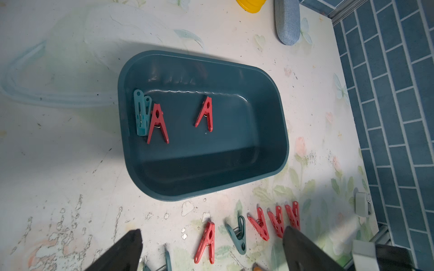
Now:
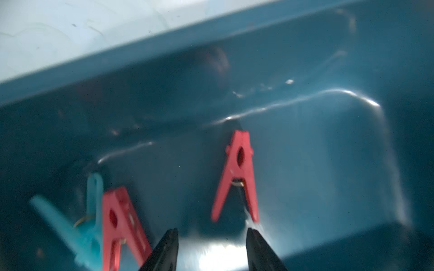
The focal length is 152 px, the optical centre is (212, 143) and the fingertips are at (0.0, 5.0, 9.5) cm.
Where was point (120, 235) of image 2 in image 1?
[159, 121]
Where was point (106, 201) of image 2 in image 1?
[155, 106]
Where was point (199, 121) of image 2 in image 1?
[193, 89]
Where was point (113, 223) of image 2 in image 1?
[156, 115]
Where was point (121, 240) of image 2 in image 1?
[157, 124]
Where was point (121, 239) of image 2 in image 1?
[158, 124]
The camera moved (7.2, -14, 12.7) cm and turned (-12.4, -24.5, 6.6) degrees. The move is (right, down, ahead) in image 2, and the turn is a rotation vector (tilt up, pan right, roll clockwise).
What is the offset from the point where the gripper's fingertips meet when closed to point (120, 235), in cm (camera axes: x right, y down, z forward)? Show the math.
Match in image 1: (159, 121)
Lens distortion: small
Without the rotation = (159, 121) rotated by (12.4, 24.5, -6.6) degrees = (221, 90)
Parallax in y = 90 - 235 = -145 px
Pixels from centre = 90 - 143 = -53 px
Depth = (focal length * move down - pixels from centre * move ahead) / parallax = (152 * (-14) - (-53) * 12.7) / (-145) = (-2128 - (-673.1)) / (-145) = -1454.9 / (-145) = 10.0 cm
Right of the camera ~ -6.0 cm
Down from the camera ~ 5.6 cm
From the fingertips = (right, down, depth) - fingertips = (-6.0, 5.6, 10.0) - (0.0, 5.0, 9.5) = (-6.0, 0.6, 0.5) cm
Between the fingers? no
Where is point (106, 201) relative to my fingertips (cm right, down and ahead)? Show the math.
Match in image 1: (155, 106)
Lens distortion: small, but non-square pixels can throw off triangulation
Depth ~ 9.6 cm
Right of the camera ~ -6.7 cm
Down from the camera ~ 3.4 cm
From the fingertips = (right, down, depth) - fingertips = (-6.7, 3.4, 9.6) - (0.0, 5.0, 9.5) = (-6.7, -1.6, 0.1) cm
Between the fingers? no
